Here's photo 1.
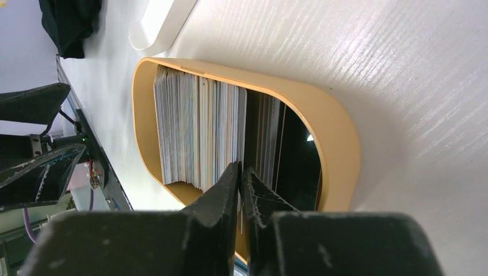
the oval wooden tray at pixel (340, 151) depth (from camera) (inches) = 4.2
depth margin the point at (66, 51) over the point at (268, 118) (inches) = 12.0
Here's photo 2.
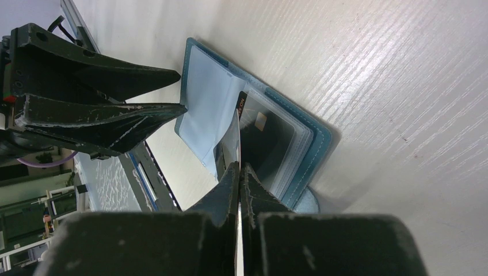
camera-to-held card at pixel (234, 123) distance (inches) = 7.0
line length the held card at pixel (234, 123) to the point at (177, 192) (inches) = 6.6
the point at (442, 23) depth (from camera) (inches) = 3.9
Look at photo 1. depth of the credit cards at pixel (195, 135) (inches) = 6.8
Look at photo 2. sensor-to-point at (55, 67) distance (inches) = 7.9
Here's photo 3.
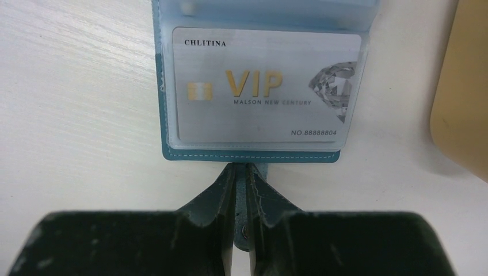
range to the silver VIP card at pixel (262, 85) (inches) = 4.6
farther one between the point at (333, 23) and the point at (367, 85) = point at (367, 85)
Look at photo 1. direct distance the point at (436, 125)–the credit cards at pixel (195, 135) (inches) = 5.2
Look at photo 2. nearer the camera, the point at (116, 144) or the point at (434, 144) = point at (434, 144)
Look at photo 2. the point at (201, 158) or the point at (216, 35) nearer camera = point at (216, 35)
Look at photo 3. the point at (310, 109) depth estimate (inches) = 4.9
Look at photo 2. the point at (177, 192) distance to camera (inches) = 12.1
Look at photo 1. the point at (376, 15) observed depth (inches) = 4.3
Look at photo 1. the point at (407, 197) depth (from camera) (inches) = 4.5
